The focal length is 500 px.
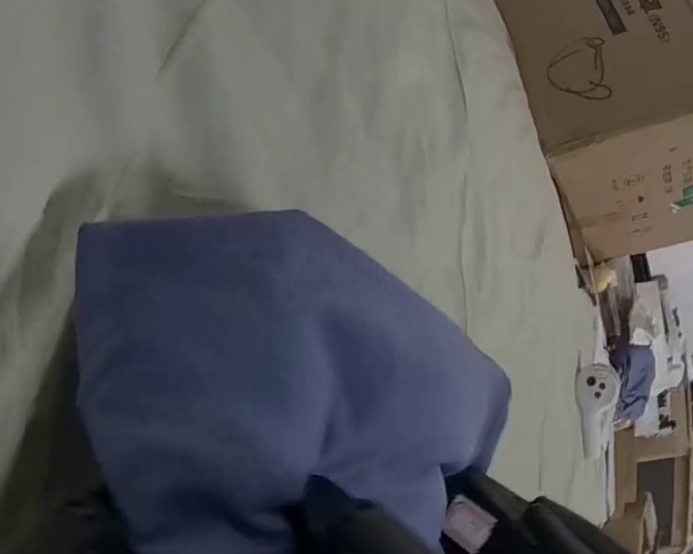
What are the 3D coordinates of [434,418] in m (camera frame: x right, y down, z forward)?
(0.026, 0.040, 0.140)

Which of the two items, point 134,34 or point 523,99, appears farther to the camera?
point 523,99

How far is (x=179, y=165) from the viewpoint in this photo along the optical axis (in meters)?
0.140

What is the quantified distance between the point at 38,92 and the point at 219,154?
63 mm

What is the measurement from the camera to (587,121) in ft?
2.578

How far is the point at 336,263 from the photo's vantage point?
0.387 feet

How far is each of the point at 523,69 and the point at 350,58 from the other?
0.765m

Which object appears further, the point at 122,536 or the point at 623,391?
the point at 623,391

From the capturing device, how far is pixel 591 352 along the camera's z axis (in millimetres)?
828

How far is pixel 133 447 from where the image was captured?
0.278ft

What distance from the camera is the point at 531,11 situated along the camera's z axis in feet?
2.975

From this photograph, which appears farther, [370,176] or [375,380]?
[370,176]

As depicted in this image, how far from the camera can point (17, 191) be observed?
9.6cm

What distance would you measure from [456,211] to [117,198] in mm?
254

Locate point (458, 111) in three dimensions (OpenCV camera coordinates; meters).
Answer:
(0.096, -0.134, 0.400)

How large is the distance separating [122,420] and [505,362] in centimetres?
32.7

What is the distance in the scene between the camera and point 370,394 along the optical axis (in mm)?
122

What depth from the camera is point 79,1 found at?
4.63 inches

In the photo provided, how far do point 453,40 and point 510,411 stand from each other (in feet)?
1.121

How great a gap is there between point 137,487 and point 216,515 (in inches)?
0.63

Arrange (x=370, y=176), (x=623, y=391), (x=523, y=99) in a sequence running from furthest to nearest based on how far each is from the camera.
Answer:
(x=623, y=391) > (x=523, y=99) > (x=370, y=176)

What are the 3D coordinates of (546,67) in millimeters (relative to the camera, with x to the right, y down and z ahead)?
(388, -377, 858)

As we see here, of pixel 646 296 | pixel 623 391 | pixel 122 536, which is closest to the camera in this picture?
pixel 122 536
